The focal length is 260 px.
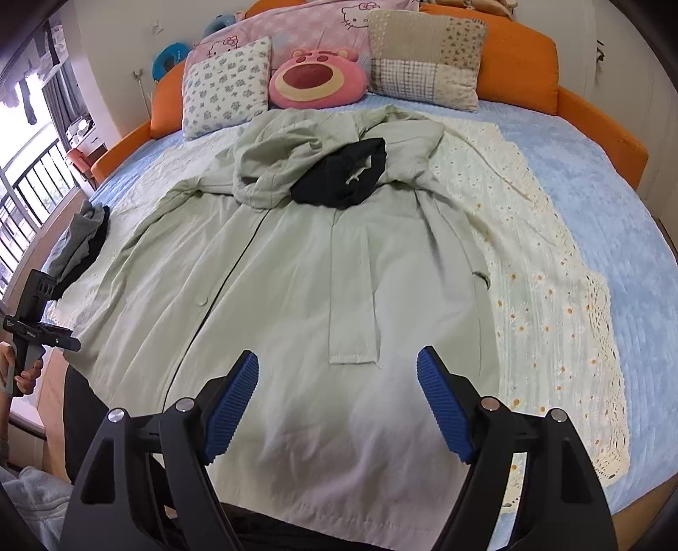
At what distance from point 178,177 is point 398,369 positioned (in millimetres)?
716

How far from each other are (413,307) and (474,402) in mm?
141

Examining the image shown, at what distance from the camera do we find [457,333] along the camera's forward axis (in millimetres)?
175

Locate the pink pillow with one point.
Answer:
[339,16]

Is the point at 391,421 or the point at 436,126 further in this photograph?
the point at 436,126

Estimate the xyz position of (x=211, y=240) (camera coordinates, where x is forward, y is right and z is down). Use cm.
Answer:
(31.9, -17.1, -5.6)

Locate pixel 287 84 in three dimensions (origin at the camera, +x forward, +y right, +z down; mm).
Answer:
(678, -171, -660)

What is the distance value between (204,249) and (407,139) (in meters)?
0.371

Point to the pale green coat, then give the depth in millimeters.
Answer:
(296,276), 273 millimeters

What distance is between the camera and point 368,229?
29.8 centimetres

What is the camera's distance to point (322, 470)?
0.160m

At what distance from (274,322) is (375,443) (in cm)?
14.3

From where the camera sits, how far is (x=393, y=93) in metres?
0.710

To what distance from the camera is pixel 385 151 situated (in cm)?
37.9

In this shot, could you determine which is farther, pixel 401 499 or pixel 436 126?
pixel 436 126

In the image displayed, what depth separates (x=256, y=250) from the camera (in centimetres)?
30.9

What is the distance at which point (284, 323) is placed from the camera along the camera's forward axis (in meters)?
0.240

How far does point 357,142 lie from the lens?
1.227 ft

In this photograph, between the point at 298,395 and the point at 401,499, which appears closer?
the point at 401,499
